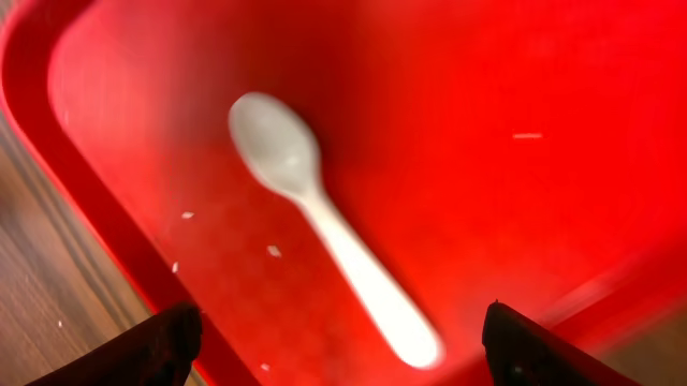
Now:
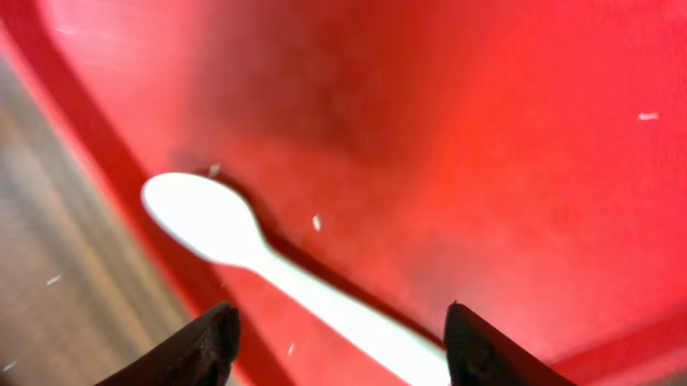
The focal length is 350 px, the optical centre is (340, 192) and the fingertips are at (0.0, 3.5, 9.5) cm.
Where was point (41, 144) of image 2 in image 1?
[48, 205]
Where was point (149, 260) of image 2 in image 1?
[137, 297]
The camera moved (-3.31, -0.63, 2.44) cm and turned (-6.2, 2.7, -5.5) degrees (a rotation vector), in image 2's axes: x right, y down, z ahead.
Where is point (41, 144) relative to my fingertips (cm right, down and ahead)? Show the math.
Same point in image 1: (48, 205)
Lens distortion: small
With the camera's turn undone = (48, 205) rotated by (6.2, -2.7, 5.5) degrees = (19, 137)
Parallax in x = 19 - 41 = -22 px
Pixels from centre = 19 - 340 = -321 px
Depth = (focal length × move right - pixels from centre × move ahead) / parallax = (350 × (-3.31) - (-321) × 2.44) / (-22) = (-1158.5 - (-783.24)) / (-22) = -375.26 / (-22) = 17.1 cm
Right of the camera ≈ -14.8 cm
Down from the camera ≈ -2.4 cm
Offset = (right, down, depth) - fingertips = (-14.8, -2.4, 17.1) - (0.0, 3.5, 9.5) = (-14.8, -5.9, 7.6) cm
Between the fingers? no
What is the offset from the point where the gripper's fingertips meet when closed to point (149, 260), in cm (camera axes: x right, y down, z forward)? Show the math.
Same point in image 1: (137, 297)
Lens distortion: small
With the camera's turn undone = (137, 297) rotated by (6.2, -2.7, 5.5) degrees = (112, 239)
Parallax in x = 112 - 149 = -37 px
Pixels from centre = 112 - 340 = -228 px
Depth = (focal length × move right - pixels from centre × move ahead) / parallax = (350 × (-3.31) - (-228) × 2.44) / (-37) = (-1158.5 - (-556.32)) / (-37) = -602.18 / (-37) = 16.3 cm
Right of the camera = (x - centre x) × depth / focal length = (149 - 340) × 16.3 / 350 = -8.9 cm
Down from the camera = (y - centre y) × depth / focal length = (260 - 192) × 16.3 / 350 = 3.2 cm
Offset = (right, down, depth) - fingertips = (-8.9, 3.2, 16.3) - (0.0, 3.5, 9.5) = (-8.9, -0.3, 6.8) cm
Between the fingers? no
